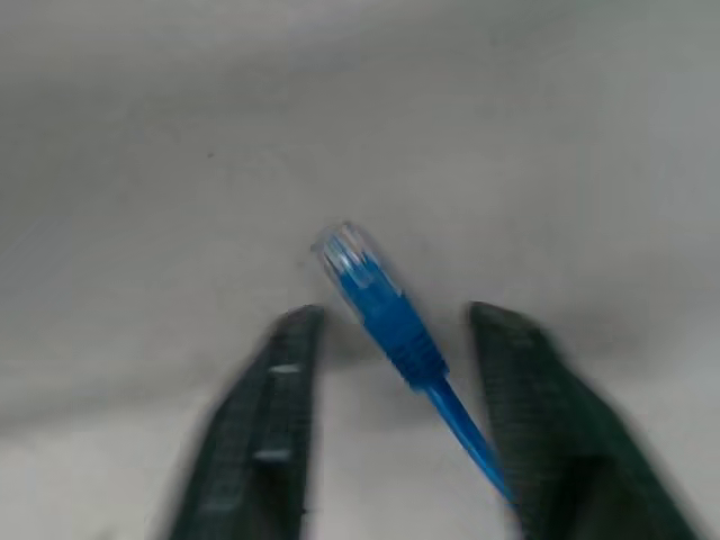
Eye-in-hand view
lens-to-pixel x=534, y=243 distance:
10.2 cm
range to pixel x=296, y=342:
8.0 cm
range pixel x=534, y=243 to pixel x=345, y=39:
6.2 cm
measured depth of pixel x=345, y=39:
9.5 cm
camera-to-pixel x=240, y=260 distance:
10.0 cm
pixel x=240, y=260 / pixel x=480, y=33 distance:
7.3 cm
